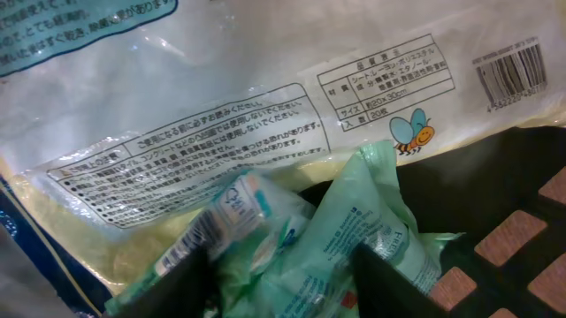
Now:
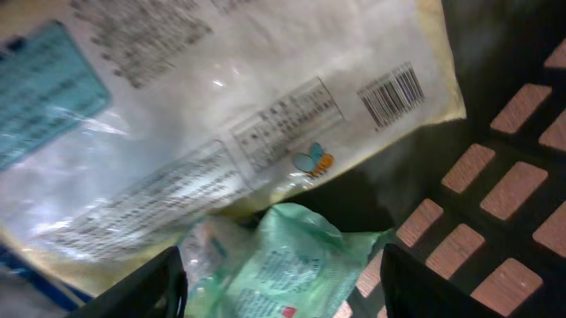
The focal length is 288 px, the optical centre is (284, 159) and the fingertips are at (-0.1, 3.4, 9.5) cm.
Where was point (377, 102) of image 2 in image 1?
[493, 77]
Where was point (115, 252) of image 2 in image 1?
[129, 213]
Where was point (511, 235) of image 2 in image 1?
out of view
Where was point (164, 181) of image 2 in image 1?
[223, 121]
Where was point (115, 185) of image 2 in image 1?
[158, 117]
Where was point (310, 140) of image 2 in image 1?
[414, 104]
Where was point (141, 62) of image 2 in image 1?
out of view
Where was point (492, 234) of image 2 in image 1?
out of view
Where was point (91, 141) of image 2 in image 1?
[138, 56]
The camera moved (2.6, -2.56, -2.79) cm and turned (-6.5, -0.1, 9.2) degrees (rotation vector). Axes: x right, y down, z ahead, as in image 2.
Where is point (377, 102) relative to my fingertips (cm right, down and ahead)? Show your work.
Same point in image 1: (493, 77)
Lens distortion: small
Without the rotation = (493, 77) rotated by (6.5, 0.1, -9.2) degrees = (484, 6)
Parallax in x = 484 - 377 = 107 px
Pixels from centre = 484 - 284 = 200 px
Depth = (focal length * move right - pixels from centre * move ahead) / parallax = (288 * 2.6 - 200 * (-2.79)) / 107 = (748.8 - (-558)) / 107 = 1306.8 / 107 = 12.2 cm
Right of the camera = (x - centre x) * depth / focal length = (377 - 284) * 12.2 / 288 = 3.9 cm
Down from the camera = (y - centre y) * depth / focal length = (102 - 159) * 12.2 / 288 = -2.4 cm
From the fingertips = (right, down, depth) - fingertips = (3.9, -2.4, 12.2) - (-0.1, 3.4, 9.5) = (4.0, -5.8, 2.7) cm
Would the fingertips close on that exact spot? no
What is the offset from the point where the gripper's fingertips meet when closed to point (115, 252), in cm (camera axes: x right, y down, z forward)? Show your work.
Same point in image 1: (129, 213)
Lens distortion: small
Without the rotation = (129, 213) rotated by (6.5, 0.1, -9.2) degrees = (140, 203)
Parallax in y = 203 - 252 = -49 px
Pixels from centre = 203 - 159 = 44 px
Depth = (focal length * move down - pixels from centre * move ahead) / parallax = (288 * (-2.56) - 44 * (-2.79)) / (-49) = (-737.28 - (-122.76)) / (-49) = -614.52 / (-49) = 12.5 cm
Right of the camera = (x - centre x) * depth / focal length = (115 - 284) * 12.5 / 288 = -7.3 cm
Down from the camera = (y - centre y) * depth / focal length = (252 - 159) * 12.5 / 288 = 4.0 cm
From the fingertips = (right, down, depth) - fingertips = (-7.3, 4.0, 12.5) - (-0.1, 3.4, 9.5) = (-7.2, 0.6, 3.0) cm
Would the fingertips close on that exact spot? no
